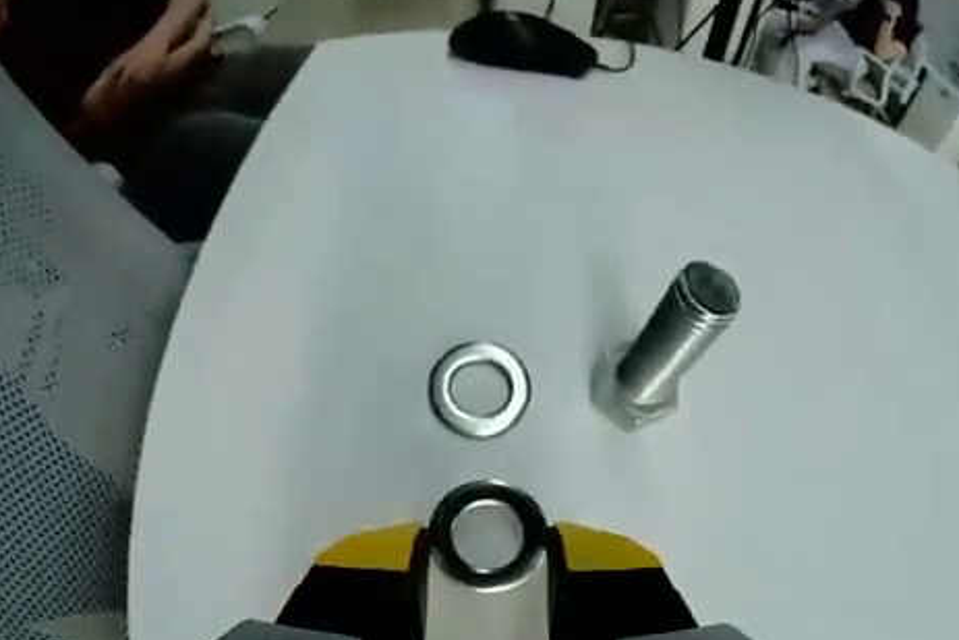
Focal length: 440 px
Relative to where the black mouse is, is the washer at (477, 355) closer to the lens or farther from it?
a: closer
b: farther
a

Is the washer thinner than 7 cm across?
a: No
b: Yes
b

Which direction on screen, down or up, brings the black mouse to the washer?
a: up
b: down
b

